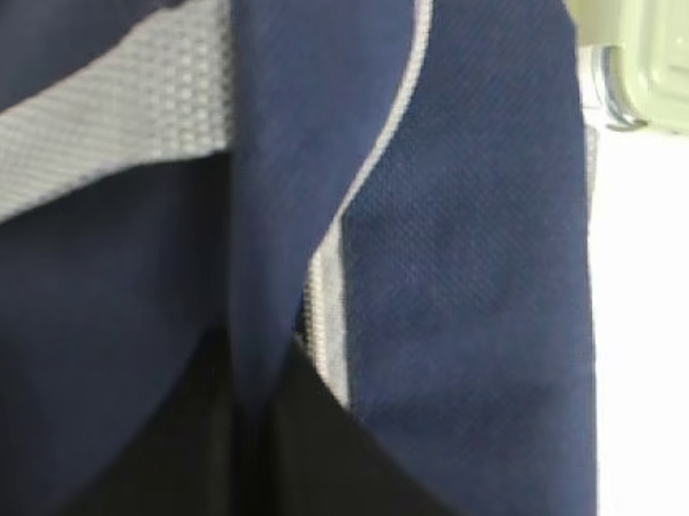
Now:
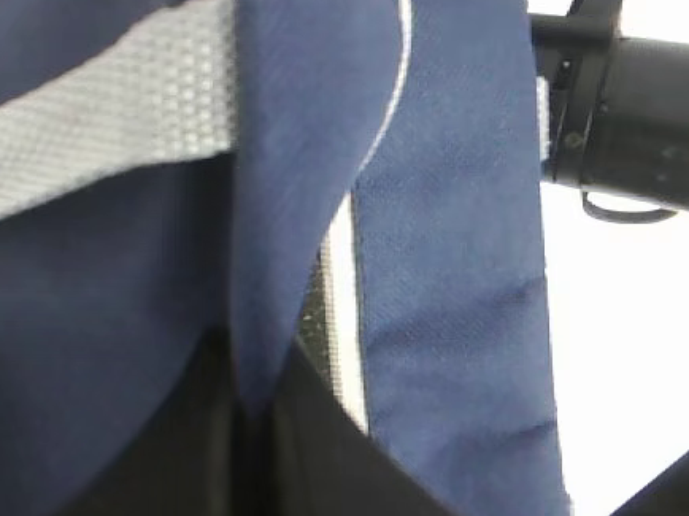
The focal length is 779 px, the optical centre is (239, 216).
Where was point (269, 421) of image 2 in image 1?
on the gripper
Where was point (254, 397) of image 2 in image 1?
on the gripper
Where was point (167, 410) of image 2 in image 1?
on the gripper
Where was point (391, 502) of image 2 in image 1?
on the gripper
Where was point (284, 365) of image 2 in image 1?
on the gripper
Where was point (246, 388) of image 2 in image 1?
on the gripper
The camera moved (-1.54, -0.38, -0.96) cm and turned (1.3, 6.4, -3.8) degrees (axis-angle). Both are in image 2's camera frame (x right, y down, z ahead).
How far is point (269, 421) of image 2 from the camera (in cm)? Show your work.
In image 1: it moves with the camera, so can't triangulate
Depth by eye ≈ 9.4 cm
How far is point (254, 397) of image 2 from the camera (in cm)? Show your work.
In image 1: it moves with the camera, so can't triangulate
Depth by eye ≈ 10.5 cm
